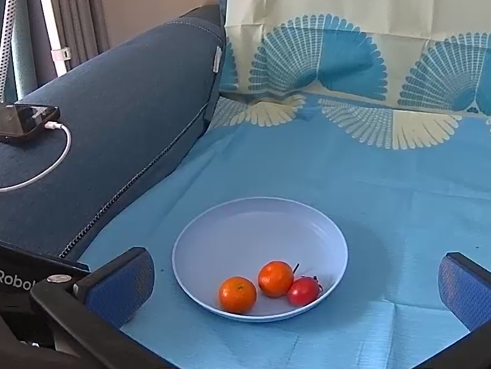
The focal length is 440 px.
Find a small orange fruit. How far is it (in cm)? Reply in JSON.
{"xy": [238, 293], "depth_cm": 42.1}
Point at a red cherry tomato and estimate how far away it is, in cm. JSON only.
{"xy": [306, 288], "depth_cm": 42.9}
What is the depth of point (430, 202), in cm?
58.5
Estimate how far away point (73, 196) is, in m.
0.470
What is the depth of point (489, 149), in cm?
68.9
